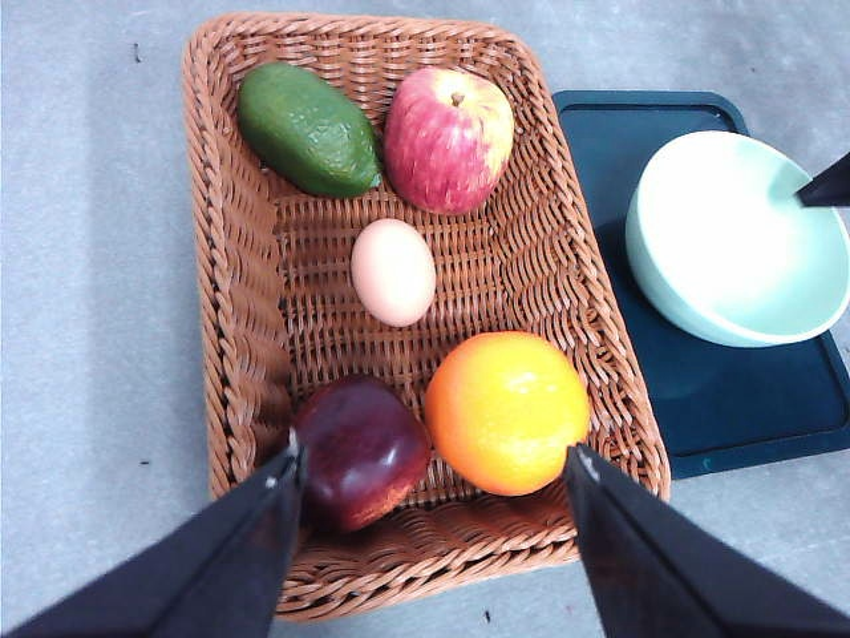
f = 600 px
For someone opposite the camera, to bring the apple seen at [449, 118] closer to the green avocado, should I say move it to your right or left?
Answer: right
To correct an aim that landed on the green avocado when the apple was the target, which way in the image should it move, left or right?
Answer: right
